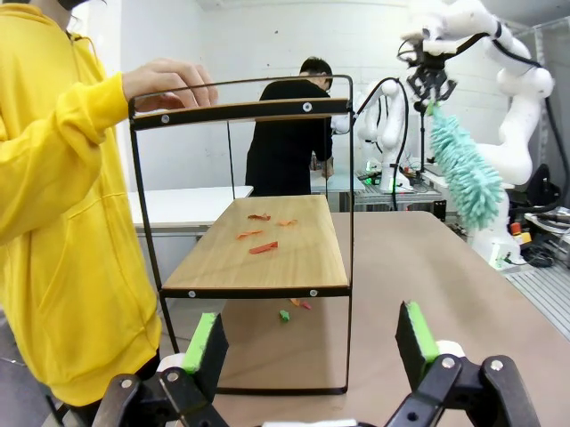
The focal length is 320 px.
Input: Please determine how far apart the shelf seen at (267, 253) and the point at (537, 316) are. Roughly is fine.
Output: approx. 0.5 metres
Input: If I drew a straight line from the point at (101, 56) to the point at (524, 218), how long would it be? Roughly is fine.
Output: approx. 2.3 metres
Input: What's the range from the camera to the shelf seen at (267, 253)? Roughly is fine.
Output: approx. 0.4 metres
Input: The point at (537, 316) is it farther from camera than the point at (199, 181)? Reply YES or NO.
Output: NO
